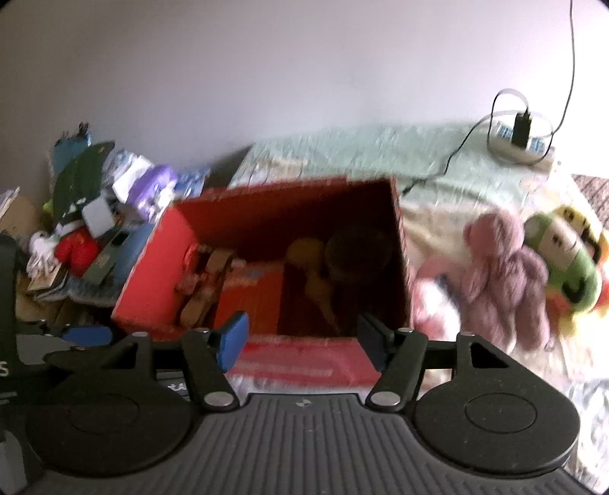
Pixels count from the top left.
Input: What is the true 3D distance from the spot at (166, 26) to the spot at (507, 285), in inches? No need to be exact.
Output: 32 inches
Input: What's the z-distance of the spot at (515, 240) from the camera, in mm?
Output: 223 millimetres
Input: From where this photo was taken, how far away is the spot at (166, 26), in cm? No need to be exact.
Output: 47 centimetres
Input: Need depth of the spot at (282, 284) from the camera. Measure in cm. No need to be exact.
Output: 34 centimetres
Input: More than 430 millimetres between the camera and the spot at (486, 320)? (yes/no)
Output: No
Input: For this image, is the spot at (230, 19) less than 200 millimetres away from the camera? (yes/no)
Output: No
